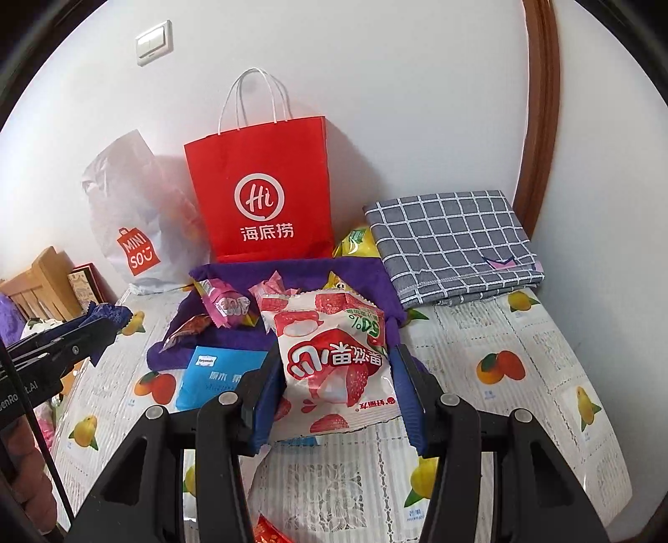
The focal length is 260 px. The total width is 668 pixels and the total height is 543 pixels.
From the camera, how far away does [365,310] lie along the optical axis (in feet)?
0.41

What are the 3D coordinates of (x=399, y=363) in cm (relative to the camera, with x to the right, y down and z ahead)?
(2.5, 3.3, 10.1)

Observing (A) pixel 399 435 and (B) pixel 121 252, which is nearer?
(A) pixel 399 435

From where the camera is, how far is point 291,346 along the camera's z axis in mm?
101

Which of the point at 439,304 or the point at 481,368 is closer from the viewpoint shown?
the point at 481,368

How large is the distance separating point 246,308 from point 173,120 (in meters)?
0.40

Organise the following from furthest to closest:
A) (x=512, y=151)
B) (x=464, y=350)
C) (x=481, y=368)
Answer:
(x=512, y=151), (x=464, y=350), (x=481, y=368)

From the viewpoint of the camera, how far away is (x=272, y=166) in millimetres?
350

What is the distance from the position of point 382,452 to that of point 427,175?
488mm

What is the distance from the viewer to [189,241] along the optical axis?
420 mm

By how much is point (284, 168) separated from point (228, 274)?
0.722 ft

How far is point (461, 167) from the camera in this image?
0.46 metres

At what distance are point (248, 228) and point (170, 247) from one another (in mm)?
155

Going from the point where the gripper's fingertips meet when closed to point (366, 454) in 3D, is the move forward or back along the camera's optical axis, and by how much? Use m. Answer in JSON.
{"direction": "forward", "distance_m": 0.093}

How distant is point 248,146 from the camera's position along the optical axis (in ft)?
1.08

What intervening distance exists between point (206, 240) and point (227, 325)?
0.23 m

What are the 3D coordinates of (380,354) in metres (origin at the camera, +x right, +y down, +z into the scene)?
(0.018, 0.032, 0.111)

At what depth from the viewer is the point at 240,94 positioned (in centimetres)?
34.6

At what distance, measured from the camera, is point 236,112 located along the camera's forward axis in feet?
1.20

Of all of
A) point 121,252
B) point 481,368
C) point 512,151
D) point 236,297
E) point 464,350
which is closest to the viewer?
point 481,368

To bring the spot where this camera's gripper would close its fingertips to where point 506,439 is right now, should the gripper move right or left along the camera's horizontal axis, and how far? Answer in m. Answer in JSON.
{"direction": "right", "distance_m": 0.051}

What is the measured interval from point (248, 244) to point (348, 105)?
31.1cm

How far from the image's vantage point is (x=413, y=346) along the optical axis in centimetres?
33.0

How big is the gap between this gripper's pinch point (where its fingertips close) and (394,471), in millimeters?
178

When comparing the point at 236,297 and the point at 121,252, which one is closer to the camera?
the point at 236,297

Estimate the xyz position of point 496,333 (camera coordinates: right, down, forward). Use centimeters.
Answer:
(23.7, 7.4, 33.3)

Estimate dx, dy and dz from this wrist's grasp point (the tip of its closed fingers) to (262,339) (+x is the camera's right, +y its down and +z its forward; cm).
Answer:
(-10.9, 4.2, 22.0)
